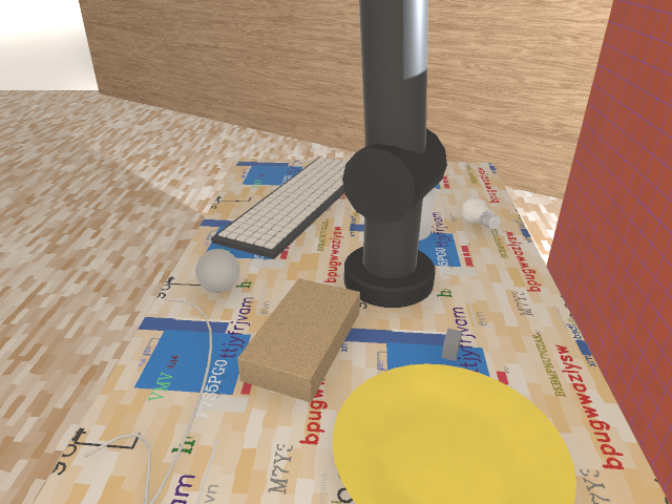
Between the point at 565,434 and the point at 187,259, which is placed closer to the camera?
the point at 565,434

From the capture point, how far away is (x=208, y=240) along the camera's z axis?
0.932m

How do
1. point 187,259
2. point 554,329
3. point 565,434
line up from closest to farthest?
1. point 565,434
2. point 554,329
3. point 187,259

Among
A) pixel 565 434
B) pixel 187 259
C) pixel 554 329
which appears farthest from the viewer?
pixel 187 259

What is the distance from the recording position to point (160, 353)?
67.6cm

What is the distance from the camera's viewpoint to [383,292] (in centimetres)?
75.0

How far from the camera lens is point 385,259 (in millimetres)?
755

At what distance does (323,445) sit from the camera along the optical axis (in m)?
0.558

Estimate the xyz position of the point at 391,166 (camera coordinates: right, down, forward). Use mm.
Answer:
(68, -107, 662)

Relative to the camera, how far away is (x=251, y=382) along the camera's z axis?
2.064 ft

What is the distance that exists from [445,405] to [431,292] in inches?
8.69

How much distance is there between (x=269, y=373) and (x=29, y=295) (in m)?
1.966

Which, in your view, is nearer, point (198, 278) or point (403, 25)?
point (403, 25)

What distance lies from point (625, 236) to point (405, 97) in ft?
1.936

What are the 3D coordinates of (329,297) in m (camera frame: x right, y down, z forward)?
(-0.010, 0.063, 0.722)

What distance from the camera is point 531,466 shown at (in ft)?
1.750

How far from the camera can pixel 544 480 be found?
0.517 metres

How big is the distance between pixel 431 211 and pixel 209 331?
43.9 centimetres

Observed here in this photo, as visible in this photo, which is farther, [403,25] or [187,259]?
[187,259]

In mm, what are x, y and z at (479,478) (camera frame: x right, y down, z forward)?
(140, 222, 525)

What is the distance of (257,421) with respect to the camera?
1.914 ft

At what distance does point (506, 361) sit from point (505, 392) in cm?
7.2

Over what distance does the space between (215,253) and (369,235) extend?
22.7cm
